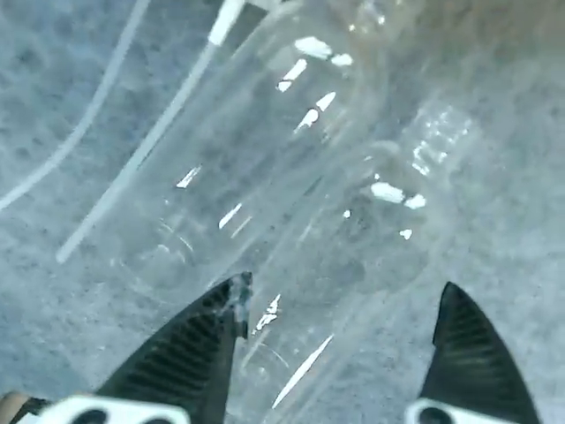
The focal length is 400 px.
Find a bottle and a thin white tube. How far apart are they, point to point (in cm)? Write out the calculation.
Bottle: at (373, 225), depth ≈ 13.9 cm
Thin white tube: at (49, 165), depth ≈ 15.2 cm
Gap in the image plane ≈ 12.3 cm
Depth gap = 15.2 - 13.9 = 1.3 cm
Total distance = sqrt(gap in the image plane^2 + depth gap^2) = sqrt(12.3^2 + 1.3^2) = 12.4 cm
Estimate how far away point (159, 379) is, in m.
0.083
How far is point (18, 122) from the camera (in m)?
0.149
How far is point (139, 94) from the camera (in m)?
0.140
